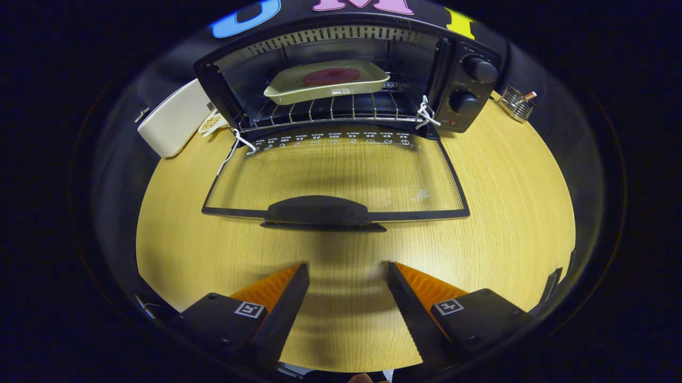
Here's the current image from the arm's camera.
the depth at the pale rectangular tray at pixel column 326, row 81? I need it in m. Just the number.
0.183
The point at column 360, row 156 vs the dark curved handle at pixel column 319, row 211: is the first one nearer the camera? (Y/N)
N
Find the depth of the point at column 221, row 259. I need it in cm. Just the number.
16.4
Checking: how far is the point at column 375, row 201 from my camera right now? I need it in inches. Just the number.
7.2
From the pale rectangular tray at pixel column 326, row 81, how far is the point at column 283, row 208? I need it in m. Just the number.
0.197
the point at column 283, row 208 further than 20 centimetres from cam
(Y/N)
N
